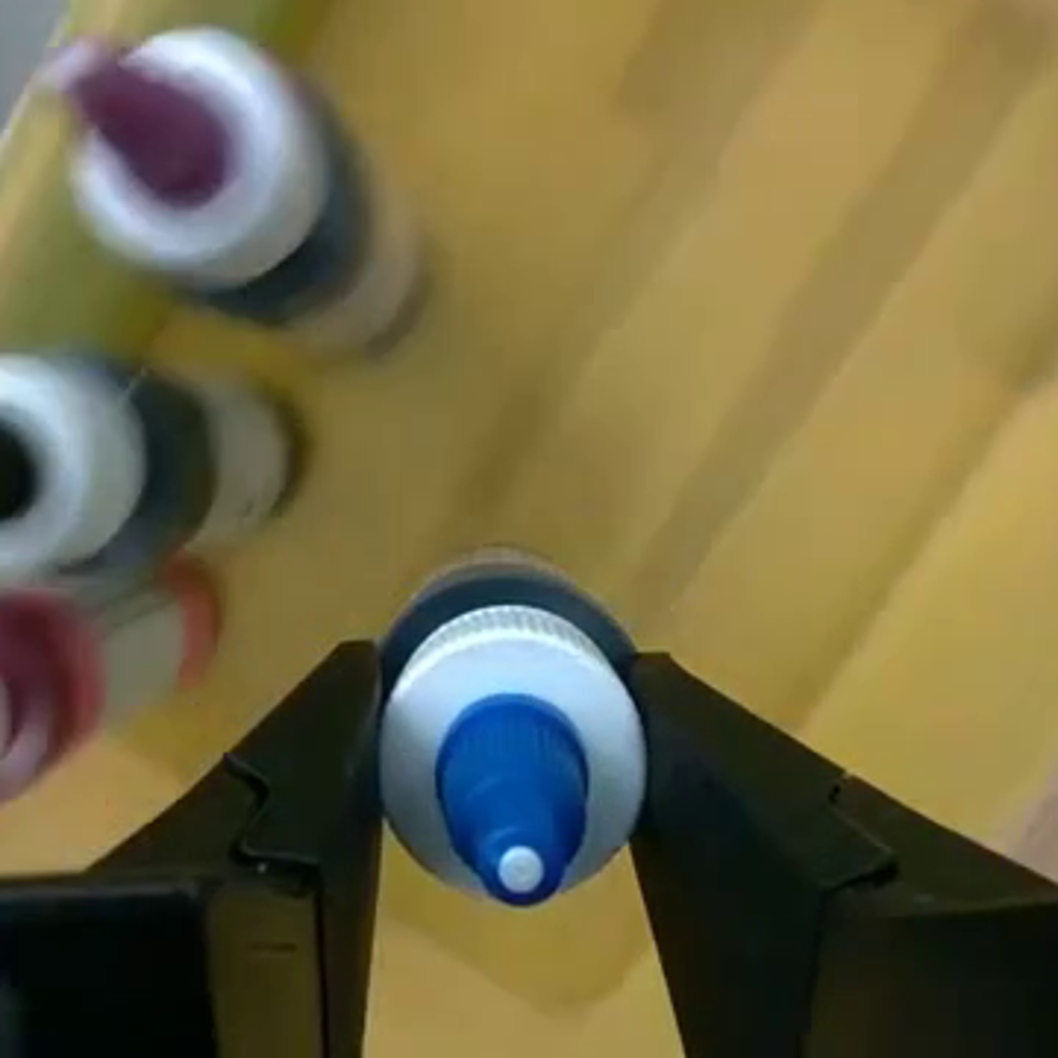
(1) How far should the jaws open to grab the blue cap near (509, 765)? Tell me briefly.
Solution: Maybe 1.2 cm.
